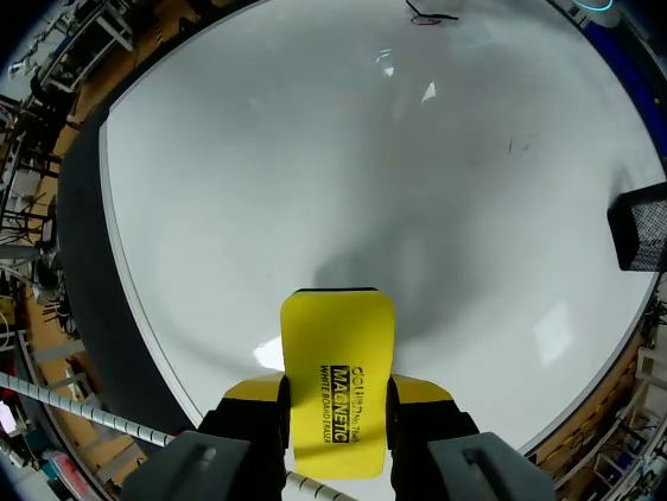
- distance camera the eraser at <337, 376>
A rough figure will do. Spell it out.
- ninety-one millimetres
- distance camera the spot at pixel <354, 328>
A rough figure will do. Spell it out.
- ninety-three millimetres
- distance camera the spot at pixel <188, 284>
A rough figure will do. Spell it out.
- one hundred sixty-three millimetres
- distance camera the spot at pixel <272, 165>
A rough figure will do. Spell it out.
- one hundred sixty-three millimetres
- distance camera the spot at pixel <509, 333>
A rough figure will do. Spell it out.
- one hundred forty-two millimetres
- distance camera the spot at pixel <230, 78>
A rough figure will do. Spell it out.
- one hundred seventy-four millimetres
